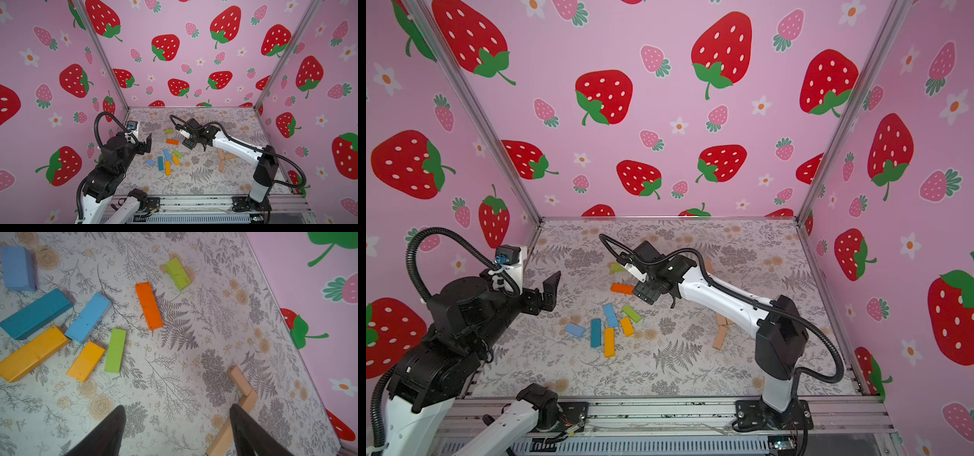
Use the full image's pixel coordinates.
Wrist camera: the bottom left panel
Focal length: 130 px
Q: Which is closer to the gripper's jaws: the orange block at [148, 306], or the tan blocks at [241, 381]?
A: orange block
